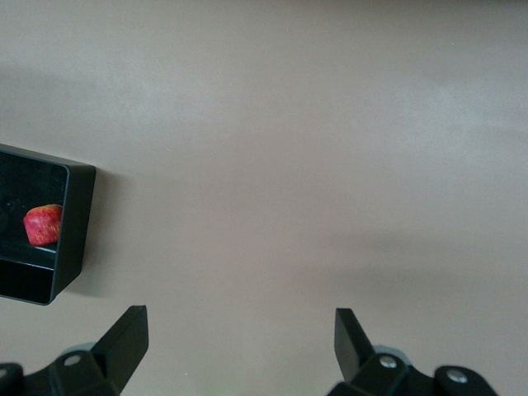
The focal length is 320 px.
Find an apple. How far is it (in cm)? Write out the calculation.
Pixel: (43, 219)
Endpoints: (40, 206), (49, 244)
Span in the image = √((49 − 40)² + (244 − 206)²) = 39 px
True span ≈ 6.6 cm
Depth = focal length × true span ÷ span in the image = 320 × 6.6 ÷ 39 = 54.2 cm
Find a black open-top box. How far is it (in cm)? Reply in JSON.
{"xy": [35, 179], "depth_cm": 58.6}
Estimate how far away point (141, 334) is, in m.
0.145
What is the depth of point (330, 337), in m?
0.648
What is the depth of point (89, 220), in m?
0.609
